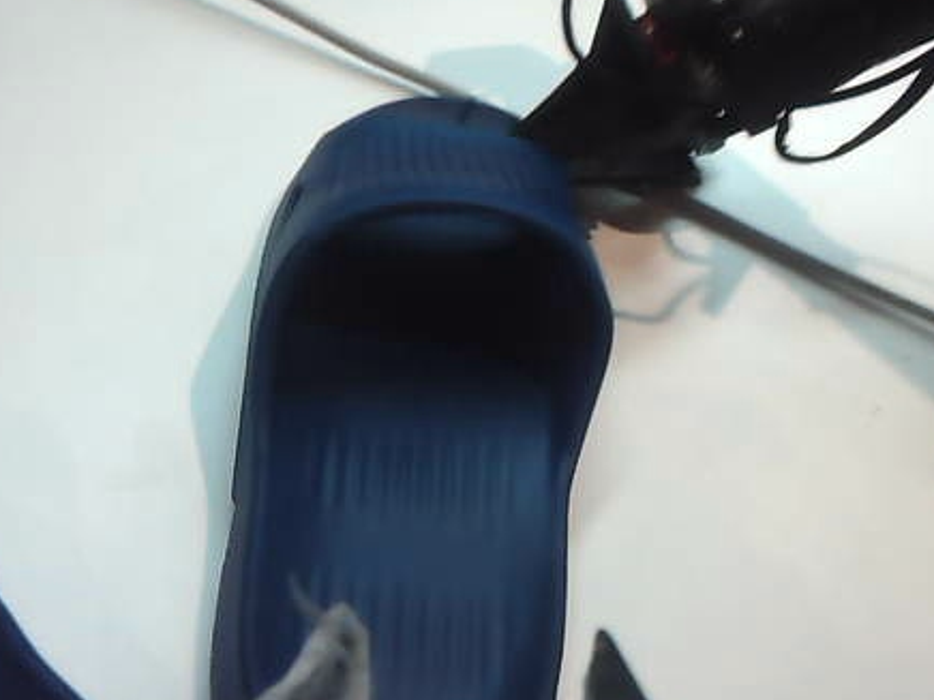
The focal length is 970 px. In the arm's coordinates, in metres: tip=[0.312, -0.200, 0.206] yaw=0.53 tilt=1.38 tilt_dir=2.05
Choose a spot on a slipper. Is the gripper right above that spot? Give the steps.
Slipper: pixel (433, 317)
Where the gripper would land: below the image
Offset right in the image ≈ -0.005 m
Offset up in the image ≈ 0.189 m
Image right, in the arm's axes = (cos(yaw), sin(yaw)) = (cos(0.53), sin(0.53)) = (0.863, 0.506)
Image up, in the arm's axes = (-sin(yaw), cos(yaw)) = (-0.506, 0.863)
Move = offset right × image right + offset up × image up = -0.005 × (0.863, 0.506) + 0.189 × (-0.506, 0.863) = (-0.100, 0.161) m
Target = tip + move = (0.312, -0.200) + (-0.100, 0.161) = (0.212, -0.039) m
Distance to move = √((-0.100)² + 0.161²) = 0.190 m
Lined up (within 0.02 m)? 0.190 ≥ 0.02, so no
